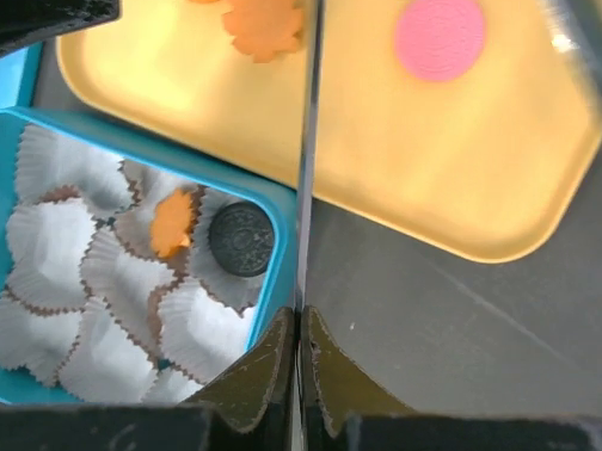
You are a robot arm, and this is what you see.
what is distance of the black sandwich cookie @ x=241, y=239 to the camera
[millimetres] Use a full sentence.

Seen from the camera, the black sandwich cookie @ x=241, y=239 lies at a depth of 282 mm.

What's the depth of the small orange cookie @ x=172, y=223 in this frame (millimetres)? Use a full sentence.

The depth at the small orange cookie @ x=172, y=223 is 281 mm.

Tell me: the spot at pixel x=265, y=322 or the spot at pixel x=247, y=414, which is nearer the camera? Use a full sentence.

Checking the spot at pixel x=265, y=322 against the spot at pixel x=247, y=414, the one with less depth is the spot at pixel x=247, y=414.

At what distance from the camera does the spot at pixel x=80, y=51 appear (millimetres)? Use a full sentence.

The camera sees the spot at pixel x=80, y=51 at a depth of 301 mm.

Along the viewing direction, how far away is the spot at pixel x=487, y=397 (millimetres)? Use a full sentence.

The estimated depth of the spot at pixel x=487, y=397 from the camera is 279 mm.

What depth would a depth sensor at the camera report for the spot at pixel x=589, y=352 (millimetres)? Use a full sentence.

The picture puts the spot at pixel x=589, y=352 at a depth of 261 mm.

